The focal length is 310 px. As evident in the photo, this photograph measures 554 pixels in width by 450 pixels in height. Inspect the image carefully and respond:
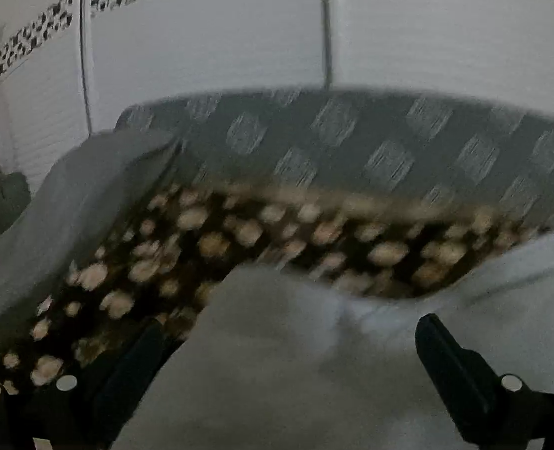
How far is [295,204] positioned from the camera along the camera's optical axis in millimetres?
524

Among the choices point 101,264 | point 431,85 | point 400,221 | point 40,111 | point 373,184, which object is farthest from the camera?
point 40,111

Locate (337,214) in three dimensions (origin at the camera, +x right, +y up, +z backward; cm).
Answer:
(9.9, 1.7, -49.7)

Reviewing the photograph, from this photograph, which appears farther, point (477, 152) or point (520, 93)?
point (520, 93)

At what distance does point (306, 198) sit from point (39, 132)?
1.379 metres

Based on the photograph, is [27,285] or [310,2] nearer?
[27,285]

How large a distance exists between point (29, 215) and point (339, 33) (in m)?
0.824

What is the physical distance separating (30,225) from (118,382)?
0.475 m

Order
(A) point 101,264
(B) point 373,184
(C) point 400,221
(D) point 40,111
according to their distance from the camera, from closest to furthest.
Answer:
(A) point 101,264 < (C) point 400,221 < (B) point 373,184 < (D) point 40,111

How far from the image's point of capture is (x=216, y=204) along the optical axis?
20.05 inches

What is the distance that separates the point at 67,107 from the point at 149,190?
91.9 centimetres

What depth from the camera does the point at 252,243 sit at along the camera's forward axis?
1.414 feet

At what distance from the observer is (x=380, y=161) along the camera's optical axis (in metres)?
0.544

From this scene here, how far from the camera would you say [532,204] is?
1.516 ft

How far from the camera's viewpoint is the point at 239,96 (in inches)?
23.78

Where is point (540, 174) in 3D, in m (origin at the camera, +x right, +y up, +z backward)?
(0.537, 0.110, -0.450)

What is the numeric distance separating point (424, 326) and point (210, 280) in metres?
0.307

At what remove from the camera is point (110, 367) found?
0.233 ft

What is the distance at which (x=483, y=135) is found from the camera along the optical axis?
0.481 m

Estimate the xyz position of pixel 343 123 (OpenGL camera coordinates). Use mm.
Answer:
(126, 194, -554)

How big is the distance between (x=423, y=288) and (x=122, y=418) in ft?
1.156

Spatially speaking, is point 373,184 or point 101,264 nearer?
point 101,264

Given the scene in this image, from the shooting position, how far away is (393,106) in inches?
20.63
